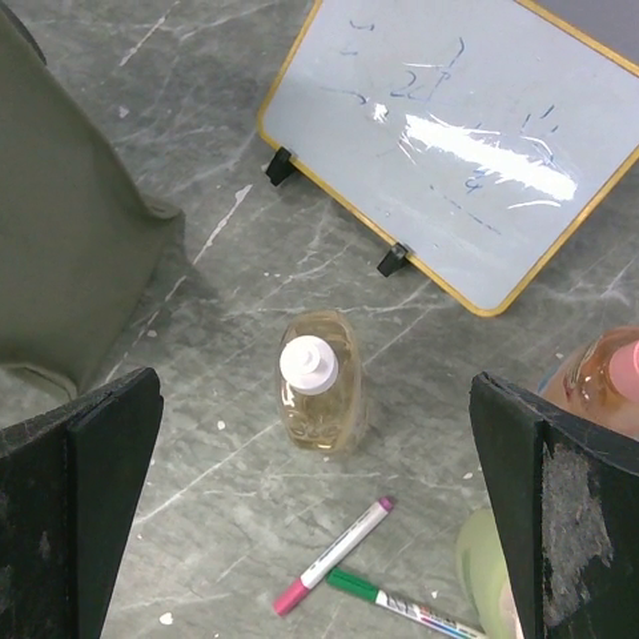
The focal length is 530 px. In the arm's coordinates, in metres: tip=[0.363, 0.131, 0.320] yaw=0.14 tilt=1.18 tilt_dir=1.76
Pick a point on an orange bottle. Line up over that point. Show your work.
Orange bottle: pixel (622, 382)
Where the gripper would land: (373, 443)
Error right in the image ≈ 0.134 m
Error up in the image ≈ 0.018 m
Image right, in the arm's axes = (cos(yaw), sin(yaw)) = (cos(0.14), sin(0.14)) = (0.990, 0.140)
Image up, in the arm's axes = (-sin(yaw), cos(yaw)) = (-0.140, 0.990)
Move = error right × image right + error up × image up = 0.134 × (0.990, 0.140) + 0.018 × (-0.140, 0.990) = (0.130, 0.037) m
Target = tip + move = (0.363, 0.131) + (0.130, 0.037) = (0.493, 0.168) m
Length of the move = √(0.130² + 0.037²) = 0.135 m
Already lined up (within 0.02 m)? 0.135 ≥ 0.02, so no
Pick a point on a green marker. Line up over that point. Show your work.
Green marker: pixel (341, 579)
Where the gripper would land: (373, 443)
Error right in the image ≈ -0.026 m
Error up in the image ≈ -0.105 m
Image right, in the arm's axes = (cos(yaw), sin(yaw)) = (cos(0.14), sin(0.14)) = (0.990, 0.140)
Image up, in the arm's axes = (-sin(yaw), cos(yaw)) = (-0.140, 0.990)
Move = error right × image right + error up × image up = -0.026 × (0.990, 0.140) + (-0.105) × (-0.140, 0.990) = (-0.011, -0.108) m
Target = tip + move = (0.363, 0.131) + (-0.011, -0.108) = (0.352, 0.023) m
Length of the move = √((-0.011)² + (-0.108)²) = 0.109 m
Already lined up (within 0.02 m)? 0.109 ≥ 0.02, so no
